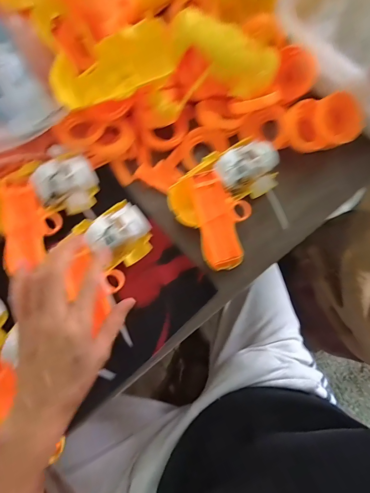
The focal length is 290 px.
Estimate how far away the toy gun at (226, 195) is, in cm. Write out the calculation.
Edge pixels: (177, 219), (278, 152)
True size ≈ 14.8 cm
Size in pixels = sqrt((278 - 177)^2 + (219 - 152)^2) = 121 px
Distance from the camera = focal length * true size / size in pixels = 290 * 14.8 / 121 = 35.5 cm
